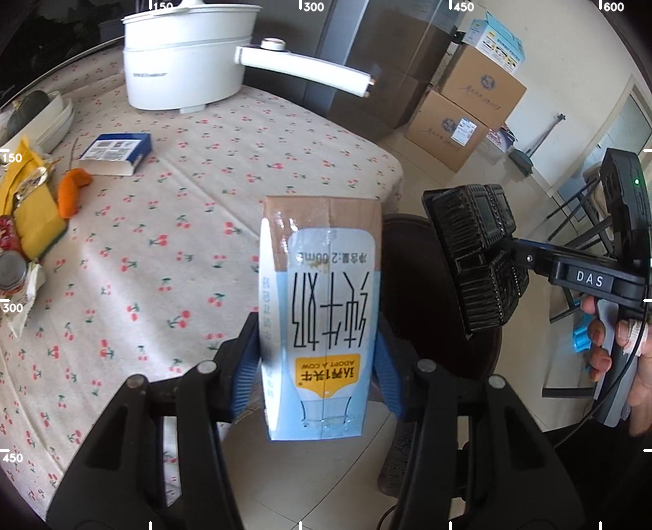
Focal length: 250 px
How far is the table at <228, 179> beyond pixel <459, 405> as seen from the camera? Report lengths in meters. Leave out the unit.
0.181
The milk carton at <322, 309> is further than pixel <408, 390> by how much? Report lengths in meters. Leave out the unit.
0.024
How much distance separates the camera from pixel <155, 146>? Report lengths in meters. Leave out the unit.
0.251
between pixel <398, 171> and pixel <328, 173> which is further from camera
pixel <398, 171>
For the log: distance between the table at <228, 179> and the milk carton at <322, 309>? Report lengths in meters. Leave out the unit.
0.204
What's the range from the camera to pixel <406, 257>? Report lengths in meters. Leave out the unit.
0.388
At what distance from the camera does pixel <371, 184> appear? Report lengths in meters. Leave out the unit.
0.296
